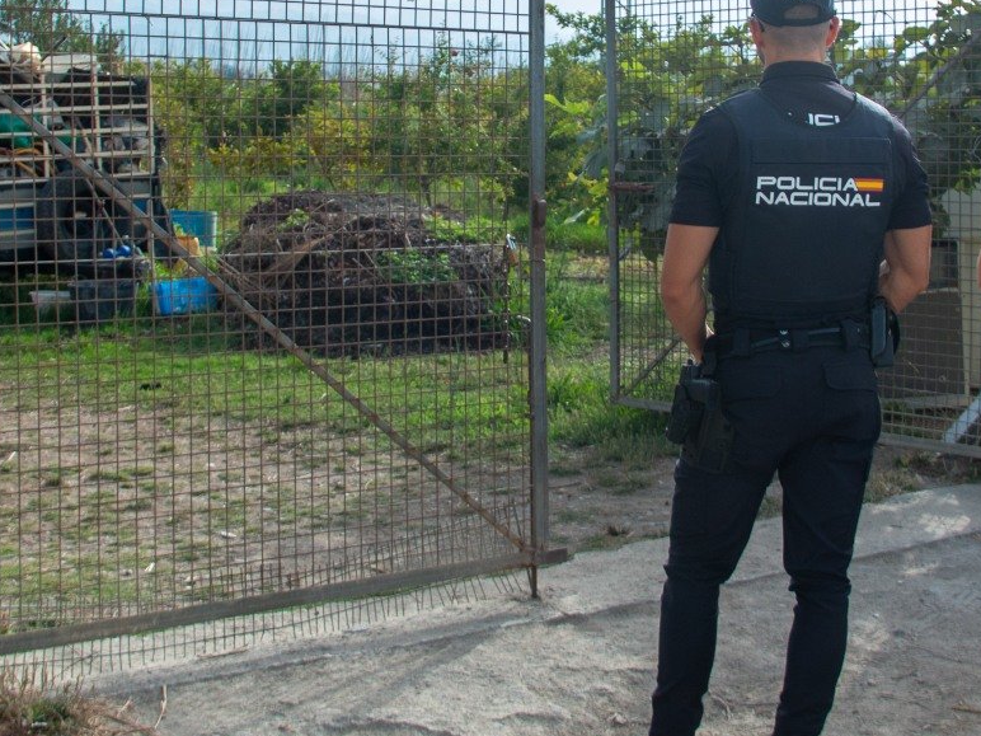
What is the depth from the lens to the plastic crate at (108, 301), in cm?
402.7
